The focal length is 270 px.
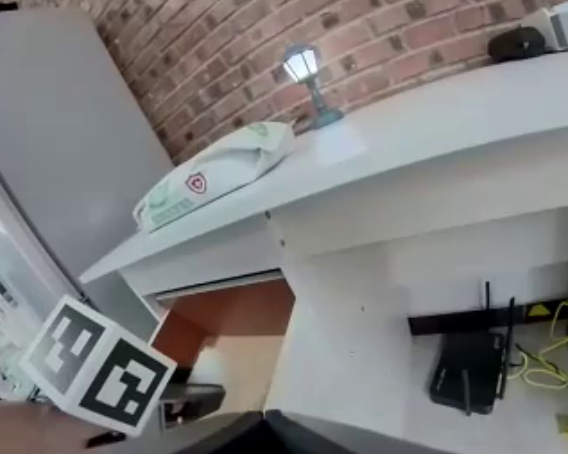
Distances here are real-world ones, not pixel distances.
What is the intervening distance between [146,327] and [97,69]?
2.560 feet

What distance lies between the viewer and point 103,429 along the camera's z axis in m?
0.15

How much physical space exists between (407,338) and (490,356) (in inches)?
9.89

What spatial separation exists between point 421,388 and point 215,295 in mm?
690

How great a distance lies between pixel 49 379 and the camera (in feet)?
0.39

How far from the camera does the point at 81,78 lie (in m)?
0.63

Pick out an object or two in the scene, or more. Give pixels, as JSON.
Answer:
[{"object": "router", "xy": [466, 368]}]

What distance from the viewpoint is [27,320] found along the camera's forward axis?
707 millimetres

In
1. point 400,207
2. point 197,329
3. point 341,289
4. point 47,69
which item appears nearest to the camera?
point 400,207

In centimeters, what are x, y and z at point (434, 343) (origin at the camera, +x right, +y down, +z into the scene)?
(50.1, 36.1, 77.9)

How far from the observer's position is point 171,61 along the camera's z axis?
2.524 ft

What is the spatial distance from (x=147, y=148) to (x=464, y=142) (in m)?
0.86

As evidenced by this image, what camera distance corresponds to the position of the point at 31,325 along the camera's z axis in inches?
28.15

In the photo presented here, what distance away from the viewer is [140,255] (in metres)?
0.26

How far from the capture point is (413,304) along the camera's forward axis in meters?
0.80

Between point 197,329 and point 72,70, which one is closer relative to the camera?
point 197,329

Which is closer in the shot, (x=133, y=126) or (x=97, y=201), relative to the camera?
(x=97, y=201)

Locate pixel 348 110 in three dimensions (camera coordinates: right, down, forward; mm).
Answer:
(164, -300, 686)
